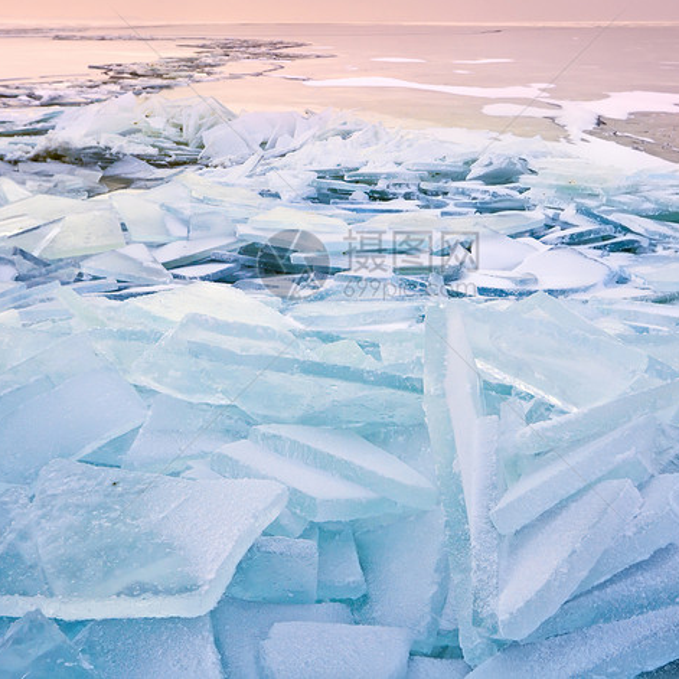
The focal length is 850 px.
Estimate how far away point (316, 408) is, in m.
1.724
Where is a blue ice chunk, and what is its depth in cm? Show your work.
Pixel: (464, 475)
Edges: (447, 307), (482, 659)
Size in pixels = √((482 - 447)² + (659 - 307)²) = 354 px
Real size ≈ 65.0 cm
Depth = focal length × real size / size in pixels = 850 × 65.0 / 354 = 156.1 cm
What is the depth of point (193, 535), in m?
1.472
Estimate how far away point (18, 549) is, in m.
1.480
